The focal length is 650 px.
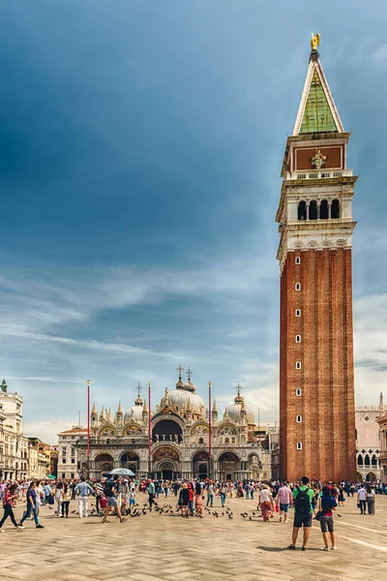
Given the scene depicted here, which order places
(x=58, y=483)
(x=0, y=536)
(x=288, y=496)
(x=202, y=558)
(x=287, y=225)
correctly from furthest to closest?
1. (x=287, y=225)
2. (x=58, y=483)
3. (x=288, y=496)
4. (x=0, y=536)
5. (x=202, y=558)

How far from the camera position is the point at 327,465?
60.2 metres

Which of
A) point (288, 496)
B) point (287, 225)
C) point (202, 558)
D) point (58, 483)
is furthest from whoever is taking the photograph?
point (287, 225)

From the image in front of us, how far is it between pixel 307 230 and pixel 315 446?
2093 centimetres

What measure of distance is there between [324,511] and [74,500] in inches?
1289

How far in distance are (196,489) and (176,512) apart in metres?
2.89

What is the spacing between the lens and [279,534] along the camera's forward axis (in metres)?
20.4

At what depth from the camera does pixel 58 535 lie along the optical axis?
1908cm

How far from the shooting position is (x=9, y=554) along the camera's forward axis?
15047 millimetres

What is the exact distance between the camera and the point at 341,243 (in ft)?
212

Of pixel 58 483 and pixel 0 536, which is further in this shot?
pixel 58 483

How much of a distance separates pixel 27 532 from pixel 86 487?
542cm

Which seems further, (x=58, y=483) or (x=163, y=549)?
(x=58, y=483)

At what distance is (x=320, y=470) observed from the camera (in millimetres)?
60125

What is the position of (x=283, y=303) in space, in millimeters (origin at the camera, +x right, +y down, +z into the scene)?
(9523, 1375, 68688)

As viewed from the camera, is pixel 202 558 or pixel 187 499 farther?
pixel 187 499

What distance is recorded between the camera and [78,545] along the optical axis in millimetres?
16594

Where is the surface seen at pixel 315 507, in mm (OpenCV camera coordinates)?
(5961, 10580, 31781)

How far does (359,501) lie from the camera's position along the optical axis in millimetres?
31562

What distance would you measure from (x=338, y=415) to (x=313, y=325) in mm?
8827

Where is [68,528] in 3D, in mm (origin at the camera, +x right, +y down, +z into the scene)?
(-4165, 7895, 21688)

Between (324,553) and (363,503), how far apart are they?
1729cm

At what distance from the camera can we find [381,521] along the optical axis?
26484mm
